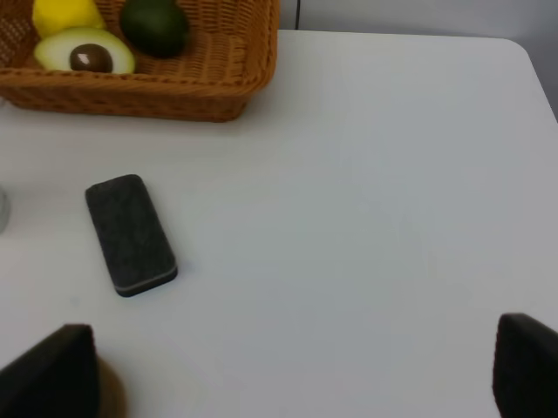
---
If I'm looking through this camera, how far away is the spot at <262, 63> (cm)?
50.6 cm.
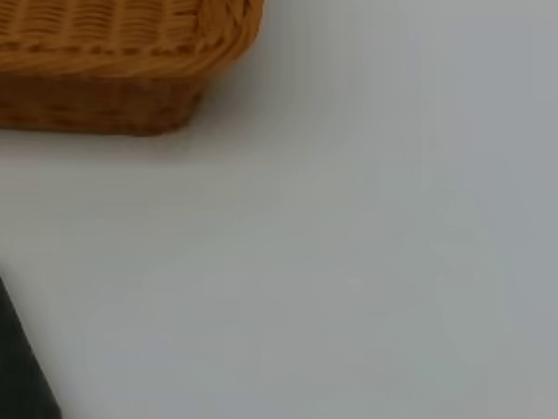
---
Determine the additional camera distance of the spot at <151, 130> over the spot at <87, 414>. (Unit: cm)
11.4 cm.
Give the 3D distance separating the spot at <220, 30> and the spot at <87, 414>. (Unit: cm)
18.6 cm.
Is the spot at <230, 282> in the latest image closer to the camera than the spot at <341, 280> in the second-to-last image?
No.
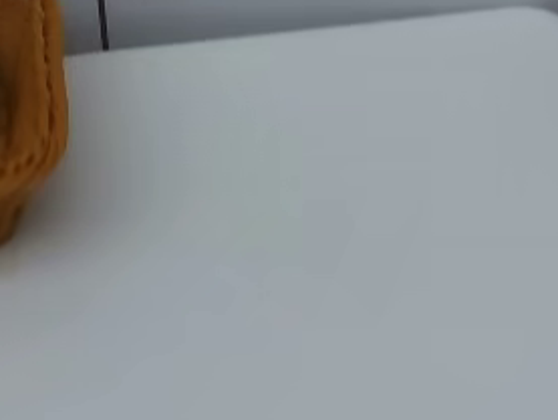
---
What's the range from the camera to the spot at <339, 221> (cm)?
61.3 cm.
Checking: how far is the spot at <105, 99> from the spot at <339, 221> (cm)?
16.9 cm.
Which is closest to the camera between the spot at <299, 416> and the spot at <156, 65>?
The spot at <299, 416>.
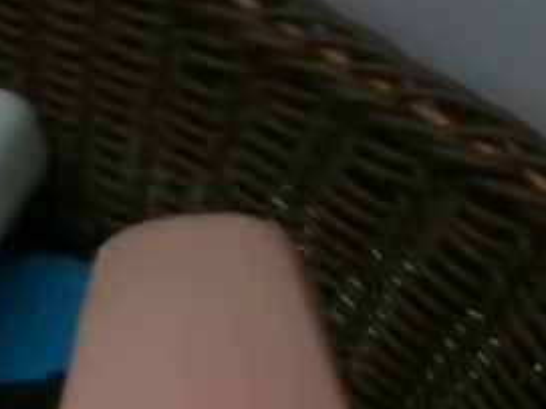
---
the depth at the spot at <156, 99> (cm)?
29.0 cm.
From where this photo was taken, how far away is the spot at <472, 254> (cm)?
26.0 cm.
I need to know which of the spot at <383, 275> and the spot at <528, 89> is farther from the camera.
The spot at <528, 89>.
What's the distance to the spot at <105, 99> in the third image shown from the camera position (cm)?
69.5 cm.
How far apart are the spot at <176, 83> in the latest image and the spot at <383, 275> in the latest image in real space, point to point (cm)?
6.5 cm.
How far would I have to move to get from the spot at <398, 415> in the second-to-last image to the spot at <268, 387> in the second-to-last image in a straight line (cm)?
5.6 cm.
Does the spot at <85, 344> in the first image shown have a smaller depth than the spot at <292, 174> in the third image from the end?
Yes.
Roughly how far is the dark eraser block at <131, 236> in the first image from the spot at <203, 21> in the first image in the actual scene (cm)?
30.7 cm.
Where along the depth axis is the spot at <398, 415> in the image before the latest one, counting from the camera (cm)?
51.8 cm.
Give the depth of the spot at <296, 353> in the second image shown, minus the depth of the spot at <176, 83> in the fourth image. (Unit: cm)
19.5 cm.
